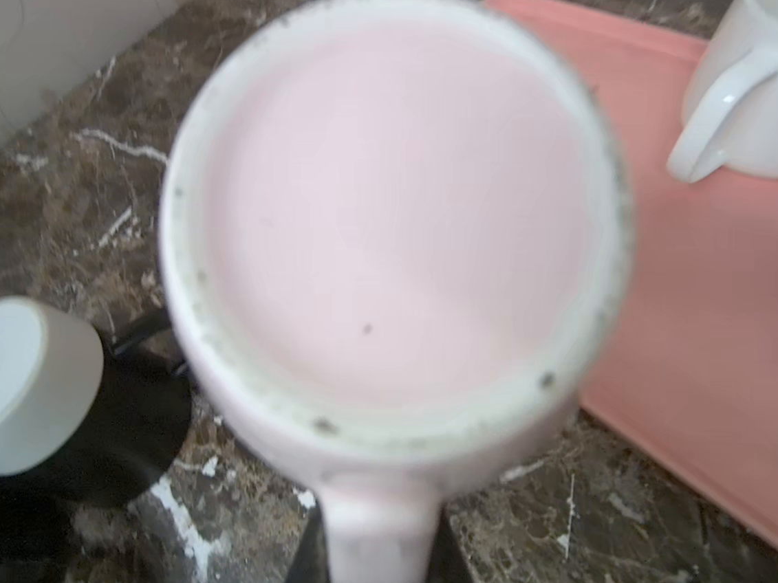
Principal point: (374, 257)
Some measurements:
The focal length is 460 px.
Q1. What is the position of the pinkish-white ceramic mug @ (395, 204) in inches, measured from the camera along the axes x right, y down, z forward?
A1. (0.1, -0.3, 2.4)

